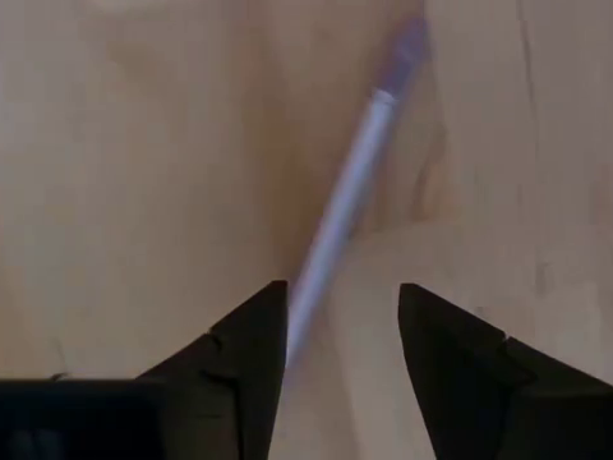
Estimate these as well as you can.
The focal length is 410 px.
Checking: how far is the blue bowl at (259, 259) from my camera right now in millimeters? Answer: I can't answer that: there isn't a blue bowl in the photo.
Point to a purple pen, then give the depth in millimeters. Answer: (349, 168), 127 mm
